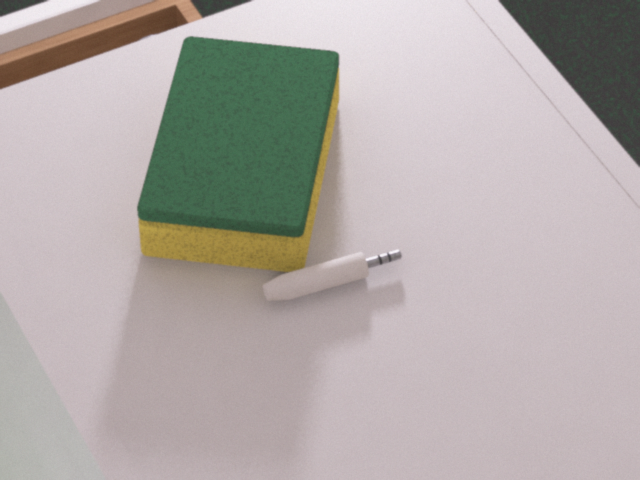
(1) How far from the camera would you say the plug located at (324, 275) is? I need it in millimetres.
Solution: 812
(2) i need the depth for pixel (523, 92)
I need it in millimetres.
Solution: 884
(3) Estimate depth: the sponge located at (240, 154). I need it in millimetres.
Solution: 827
(4) Estimate the real-world distance between the plug located at (324, 275) and the sponge located at (240, 154). I need it in millimetres.
Solution: 55
